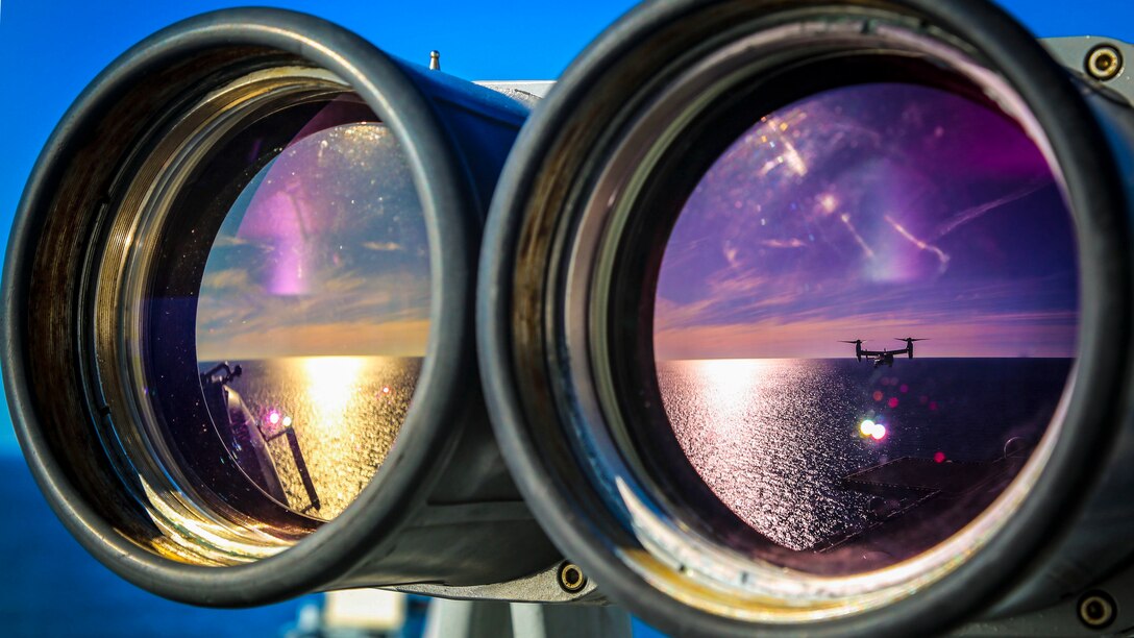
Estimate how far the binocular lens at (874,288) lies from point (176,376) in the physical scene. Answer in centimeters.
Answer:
18.1 cm
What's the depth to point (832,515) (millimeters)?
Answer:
358 mm
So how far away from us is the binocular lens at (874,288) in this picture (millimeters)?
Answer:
357 mm
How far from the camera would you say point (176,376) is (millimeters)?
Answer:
401 mm
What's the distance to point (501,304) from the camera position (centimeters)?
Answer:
30.8 cm
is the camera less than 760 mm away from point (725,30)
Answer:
Yes
